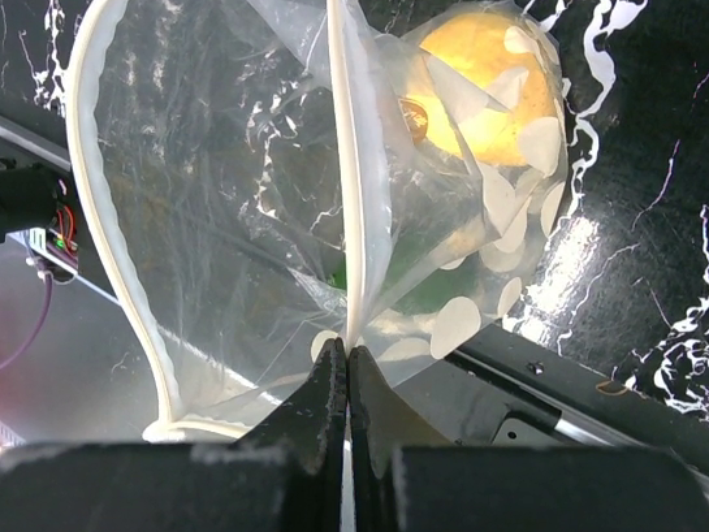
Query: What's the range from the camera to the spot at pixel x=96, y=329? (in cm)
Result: 57.7 cm
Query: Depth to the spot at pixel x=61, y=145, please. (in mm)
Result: 531 mm
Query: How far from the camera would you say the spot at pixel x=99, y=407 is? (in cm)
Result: 62.0 cm
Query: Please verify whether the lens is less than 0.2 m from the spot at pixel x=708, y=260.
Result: no
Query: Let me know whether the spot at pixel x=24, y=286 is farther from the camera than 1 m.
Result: no
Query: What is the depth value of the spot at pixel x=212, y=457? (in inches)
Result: 1.3 in
